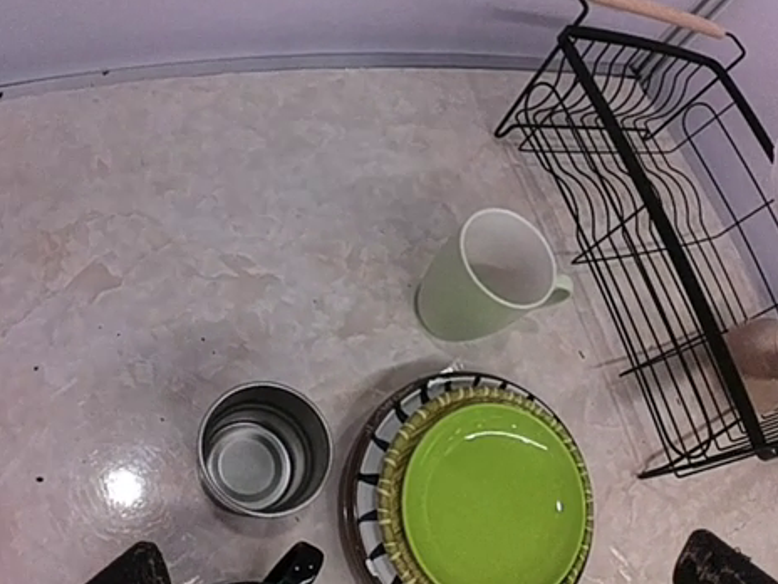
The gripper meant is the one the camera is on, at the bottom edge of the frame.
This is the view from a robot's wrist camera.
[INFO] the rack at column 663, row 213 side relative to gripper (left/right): right
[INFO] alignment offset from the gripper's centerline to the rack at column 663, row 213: 20.0 cm right, 5.8 cm down
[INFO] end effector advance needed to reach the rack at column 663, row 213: 36.1 cm
